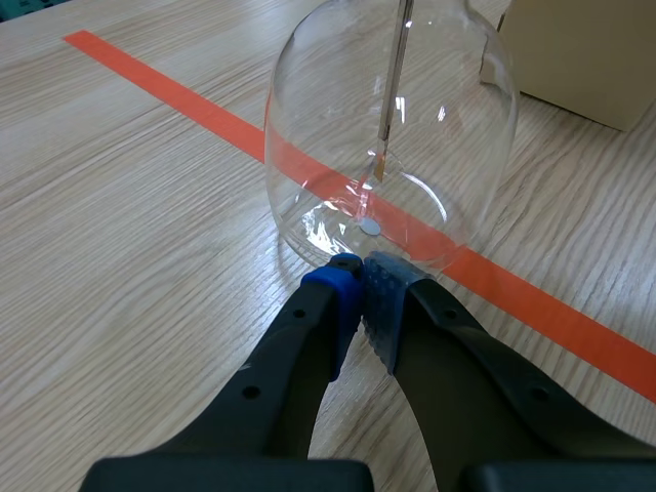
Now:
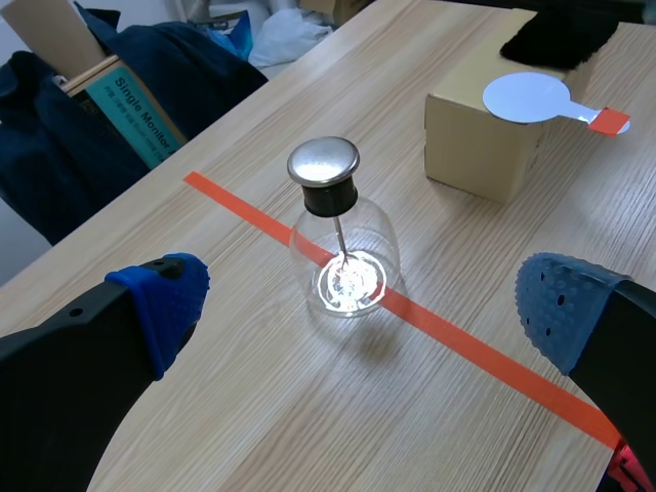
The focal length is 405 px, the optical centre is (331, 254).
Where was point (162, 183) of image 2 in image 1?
[19, 39]
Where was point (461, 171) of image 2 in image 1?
[564, 62]
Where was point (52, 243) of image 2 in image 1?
out of view
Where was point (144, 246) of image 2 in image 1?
out of view
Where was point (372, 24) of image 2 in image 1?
out of view
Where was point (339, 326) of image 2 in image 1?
hidden
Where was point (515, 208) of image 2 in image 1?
[641, 136]
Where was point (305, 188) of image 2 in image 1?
out of view
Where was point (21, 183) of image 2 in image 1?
out of view
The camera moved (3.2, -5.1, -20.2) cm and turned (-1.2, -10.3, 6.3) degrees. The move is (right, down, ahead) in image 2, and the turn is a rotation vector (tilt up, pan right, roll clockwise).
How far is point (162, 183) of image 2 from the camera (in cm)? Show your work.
Same point in image 1: (19, 39)
Lens distortion: small
With the camera's turn undone = (19, 39) rotated by (1.2, 10.3, -6.3) degrees = (101, 81)
Disparity in y = 81 - 183 = -102 px
Pixels from centre = 81 - 254 = -173 px
Depth = (focal length * move down - pixels from centre * move ahead) / disparity = (405 * (-5.1) - (-173) * (-20.2)) / (-102) = (-2065.5 - 3494.6) / (-102) = -5560.1 / (-102) = 54.5 cm
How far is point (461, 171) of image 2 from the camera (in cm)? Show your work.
Same point in image 1: (564, 62)
Lens distortion: small
With the camera's turn undone = (564, 62) rotated by (1.2, 10.3, -6.3) degrees = (649, -7)
Disparity in x = 649 - 461 = 188 px
Pixels from centre = 649 - 331 = 318 px
Depth = (focal length * move right - pixels from centre * move ahead) / disparity = (405 * 3.2 - 318 * (-20.2)) / 188 = (1296 - (-6423.6)) / 188 = 7719.6 / 188 = 41.1 cm
